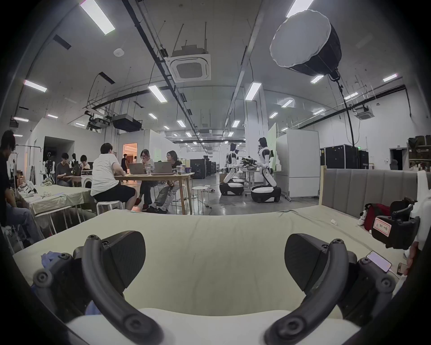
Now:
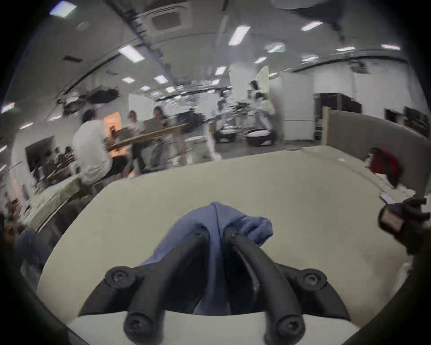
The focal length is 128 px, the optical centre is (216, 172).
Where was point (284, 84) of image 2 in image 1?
[289, 142]
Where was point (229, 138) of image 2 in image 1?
[235, 192]
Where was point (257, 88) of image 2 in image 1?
[265, 145]
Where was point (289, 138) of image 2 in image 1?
[293, 195]
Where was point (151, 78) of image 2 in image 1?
[173, 120]
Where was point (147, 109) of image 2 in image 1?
[164, 148]
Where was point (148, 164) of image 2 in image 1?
[154, 201]
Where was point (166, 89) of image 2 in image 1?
[186, 133]
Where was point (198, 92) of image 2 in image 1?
[214, 142]
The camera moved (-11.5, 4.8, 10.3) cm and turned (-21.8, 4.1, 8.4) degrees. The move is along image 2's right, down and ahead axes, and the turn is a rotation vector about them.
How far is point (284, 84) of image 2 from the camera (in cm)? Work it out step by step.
Same point in image 1: (289, 142)
Lens distortion: too large to triangulate
Depth by eye ≈ 221.2 cm
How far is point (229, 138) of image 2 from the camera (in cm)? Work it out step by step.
Same point in image 1: (235, 192)
Lens distortion: small
With the camera's turn undone = (235, 192) rotated by (21.8, -4.1, -8.4) degrees = (225, 140)
Parallax in x = 225 - 229 = -4 px, too small to triangulate
Depth by eye ≈ 347.1 cm
